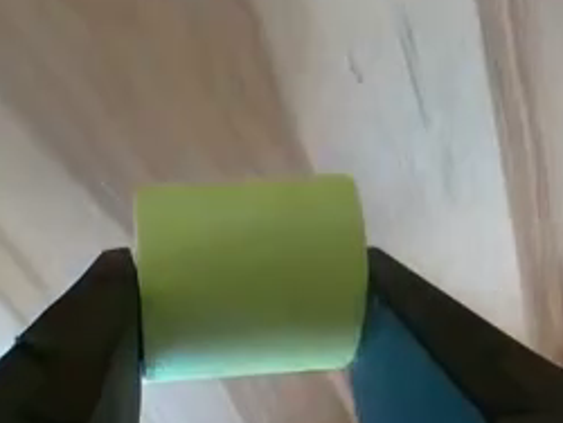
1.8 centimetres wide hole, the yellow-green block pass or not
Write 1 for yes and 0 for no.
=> 0
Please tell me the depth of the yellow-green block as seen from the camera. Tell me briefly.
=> 9.3 centimetres or so.
